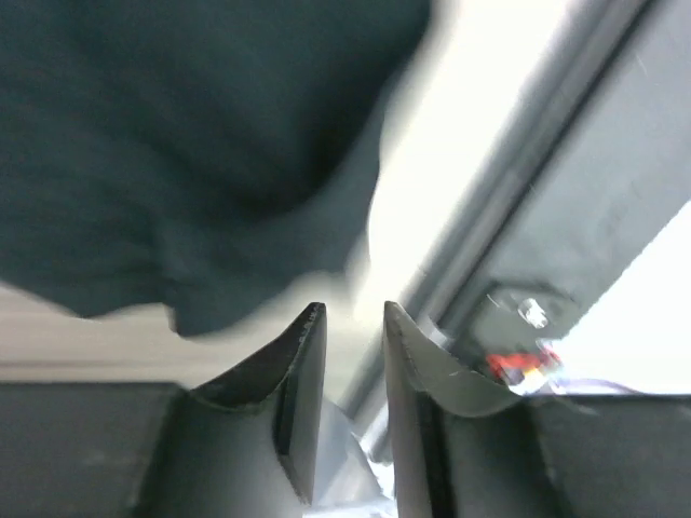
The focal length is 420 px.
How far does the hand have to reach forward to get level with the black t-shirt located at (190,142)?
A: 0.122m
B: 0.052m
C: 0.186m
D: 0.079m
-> B
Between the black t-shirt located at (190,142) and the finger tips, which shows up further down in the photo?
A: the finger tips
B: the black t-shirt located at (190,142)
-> A
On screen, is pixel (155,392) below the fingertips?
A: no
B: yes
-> B
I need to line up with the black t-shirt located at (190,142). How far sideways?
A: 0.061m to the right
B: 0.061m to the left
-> B
